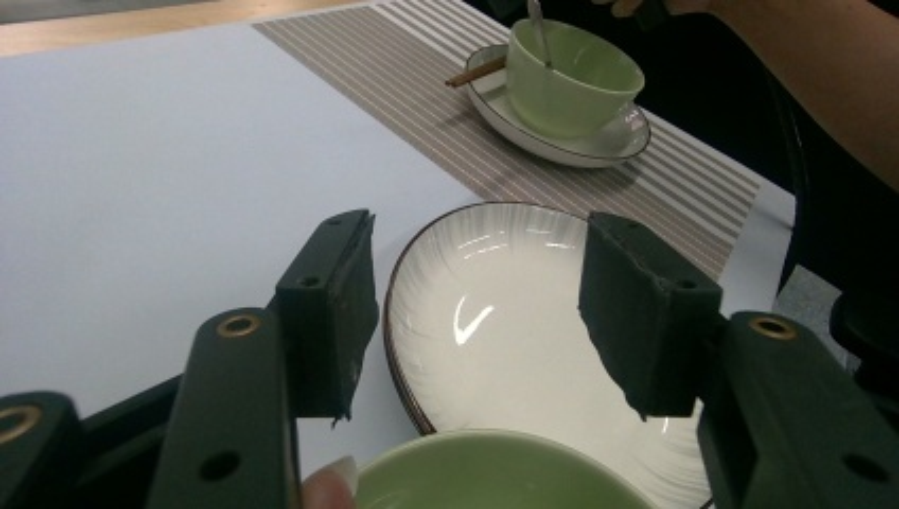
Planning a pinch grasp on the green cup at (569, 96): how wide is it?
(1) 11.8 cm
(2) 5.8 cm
1
